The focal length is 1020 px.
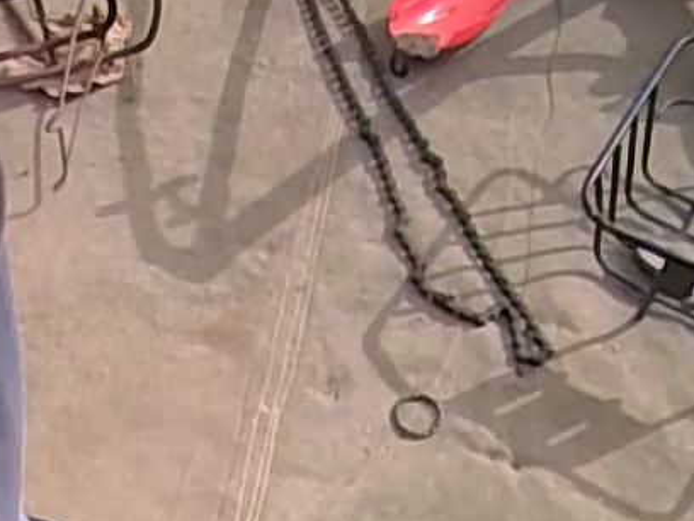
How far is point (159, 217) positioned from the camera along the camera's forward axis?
2.819 ft

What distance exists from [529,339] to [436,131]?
211 millimetres

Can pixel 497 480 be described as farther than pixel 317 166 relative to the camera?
No

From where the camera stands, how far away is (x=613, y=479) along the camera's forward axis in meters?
0.747

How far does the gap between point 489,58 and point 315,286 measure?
286 millimetres

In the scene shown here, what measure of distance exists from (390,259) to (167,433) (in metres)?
0.231

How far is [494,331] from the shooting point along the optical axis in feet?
2.643

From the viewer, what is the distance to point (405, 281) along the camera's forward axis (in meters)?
0.828

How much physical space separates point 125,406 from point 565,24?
543 mm

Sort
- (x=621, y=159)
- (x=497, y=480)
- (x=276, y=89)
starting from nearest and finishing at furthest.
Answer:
(x=497, y=480) < (x=621, y=159) < (x=276, y=89)

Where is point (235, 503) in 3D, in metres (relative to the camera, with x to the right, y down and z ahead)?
(-0.079, 0.172, 0.722)

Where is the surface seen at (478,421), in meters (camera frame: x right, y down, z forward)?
(0.097, 0.119, 0.766)

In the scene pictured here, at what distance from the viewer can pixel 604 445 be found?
0.760m

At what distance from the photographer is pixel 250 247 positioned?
2.754 ft

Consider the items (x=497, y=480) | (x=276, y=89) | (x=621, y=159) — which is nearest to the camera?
(x=497, y=480)

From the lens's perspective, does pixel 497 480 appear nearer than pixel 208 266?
Yes

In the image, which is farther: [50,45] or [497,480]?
[50,45]

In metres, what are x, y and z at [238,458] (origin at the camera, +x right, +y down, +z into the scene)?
(-0.078, 0.144, 0.738)

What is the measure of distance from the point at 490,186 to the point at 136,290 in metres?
0.308

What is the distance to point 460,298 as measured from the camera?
82.2 cm

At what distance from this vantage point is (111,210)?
859 mm

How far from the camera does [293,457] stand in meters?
0.742

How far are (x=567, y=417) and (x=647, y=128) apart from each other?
246 millimetres
